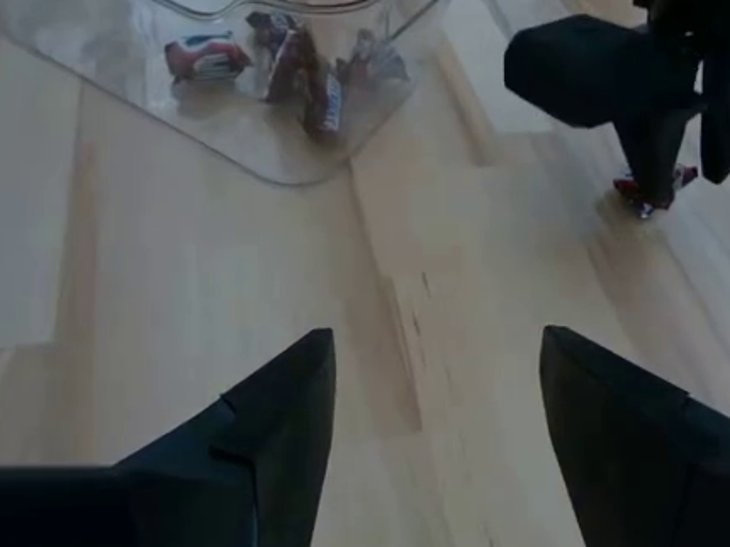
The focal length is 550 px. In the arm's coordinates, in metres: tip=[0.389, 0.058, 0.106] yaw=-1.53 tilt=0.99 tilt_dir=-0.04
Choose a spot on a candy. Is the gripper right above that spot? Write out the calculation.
Candy: at (204, 56)
Going straight down, the gripper lands at: (363, 490)
Error right in the picture ≈ -0.093 m
Error up in the picture ≈ 0.215 m
Picture right, in the arm's axes = (cos(yaw), sin(yaw)) = (cos(-1.53), sin(-1.53)) = (0.041, -0.999)
Picture up, in the arm's axes = (-sin(yaw), cos(yaw)) = (0.999, 0.041)
Move = error right × picture right + error up × picture up = -0.093 × (0.041, -0.999) + 0.215 × (0.999, 0.041) = (0.211, 0.102) m
Target = tip + move = (0.389, 0.058) + (0.211, 0.102) = (0.600, 0.160) m
Length of the move = √(0.211² + 0.102²) = 0.234 m
Lined up (within 0.02 m)? 0.234 ≥ 0.02, so no
